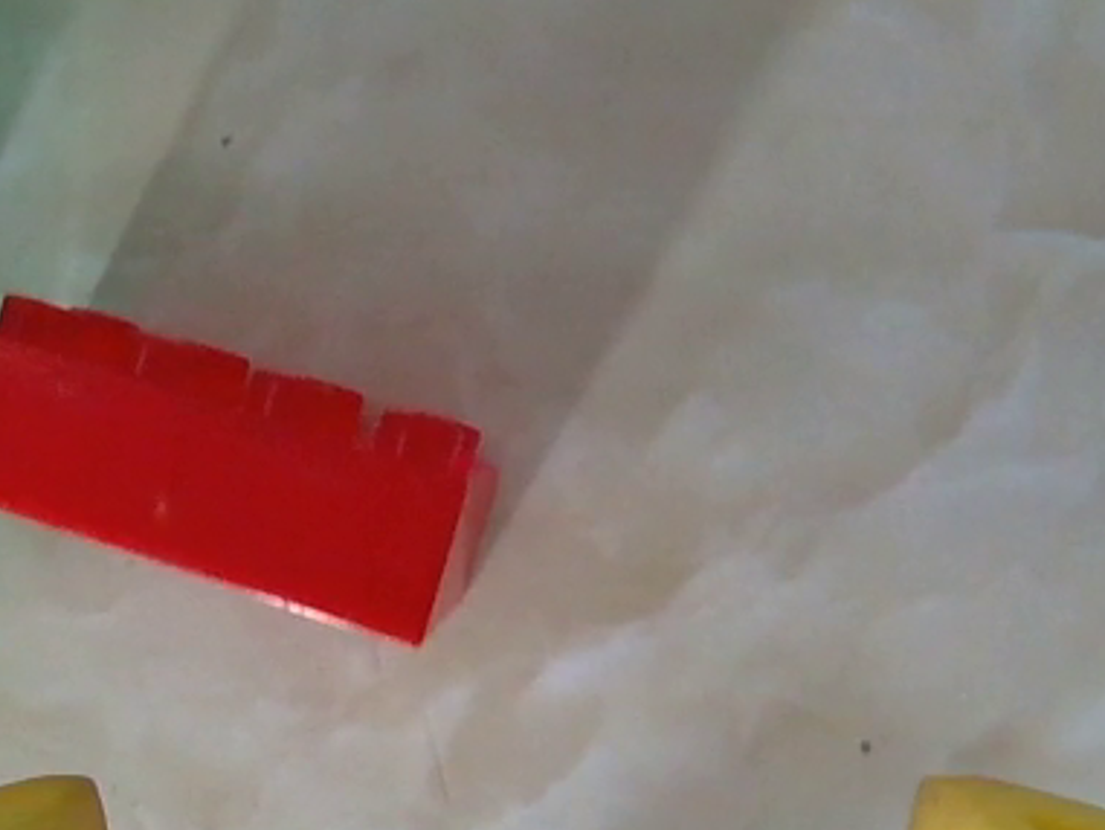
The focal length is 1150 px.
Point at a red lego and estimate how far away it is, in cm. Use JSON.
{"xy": [111, 433], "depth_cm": 12.7}
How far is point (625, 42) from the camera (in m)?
0.15
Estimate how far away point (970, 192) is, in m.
0.15
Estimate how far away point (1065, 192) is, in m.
0.15
